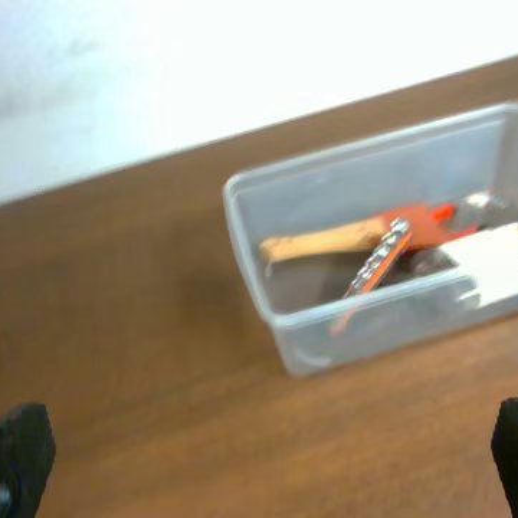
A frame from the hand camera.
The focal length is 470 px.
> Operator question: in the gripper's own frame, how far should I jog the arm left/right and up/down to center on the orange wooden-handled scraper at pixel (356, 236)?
Right by 3.2 inches / down by 4.5 inches
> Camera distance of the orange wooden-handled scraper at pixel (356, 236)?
18.5 inches
